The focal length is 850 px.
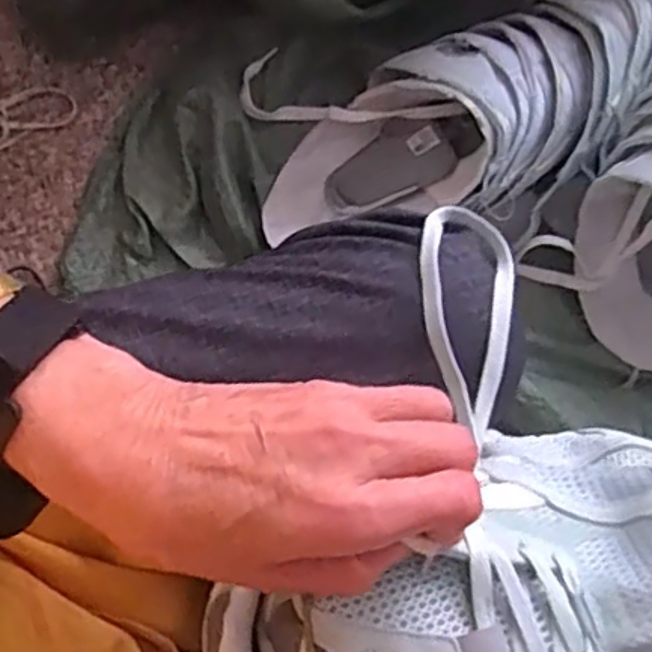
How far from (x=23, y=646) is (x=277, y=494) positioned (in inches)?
5.42

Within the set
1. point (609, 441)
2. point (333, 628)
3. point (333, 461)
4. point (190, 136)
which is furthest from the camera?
point (190, 136)

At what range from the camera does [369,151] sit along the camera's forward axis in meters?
0.84

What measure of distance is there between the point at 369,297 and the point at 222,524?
0.13 meters

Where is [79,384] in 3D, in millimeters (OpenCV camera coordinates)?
(-84, 20, 285)

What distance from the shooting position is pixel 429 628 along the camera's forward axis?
319 mm

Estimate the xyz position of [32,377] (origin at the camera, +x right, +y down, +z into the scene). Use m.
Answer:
(-0.097, 0.017, 0.277)

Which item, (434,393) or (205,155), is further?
(205,155)

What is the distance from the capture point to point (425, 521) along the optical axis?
28.4 centimetres

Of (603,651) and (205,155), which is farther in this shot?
(205,155)

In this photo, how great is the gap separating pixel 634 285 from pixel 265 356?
0.56 m

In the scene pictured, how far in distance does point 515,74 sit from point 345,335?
18.21 inches

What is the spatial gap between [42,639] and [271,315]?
0.16 metres

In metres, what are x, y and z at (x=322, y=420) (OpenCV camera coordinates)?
(-0.001, 0.032, 0.285)

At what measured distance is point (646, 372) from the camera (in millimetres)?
811

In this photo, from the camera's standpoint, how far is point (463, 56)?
0.76 meters

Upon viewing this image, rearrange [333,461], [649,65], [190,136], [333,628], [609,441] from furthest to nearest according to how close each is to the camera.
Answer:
1. [190,136]
2. [649,65]
3. [609,441]
4. [333,628]
5. [333,461]

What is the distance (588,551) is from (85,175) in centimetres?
66.7

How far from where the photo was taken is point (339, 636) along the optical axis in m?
0.32

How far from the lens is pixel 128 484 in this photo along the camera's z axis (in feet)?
0.91

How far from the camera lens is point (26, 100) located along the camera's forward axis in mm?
878

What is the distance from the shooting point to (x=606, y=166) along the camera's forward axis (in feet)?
2.51
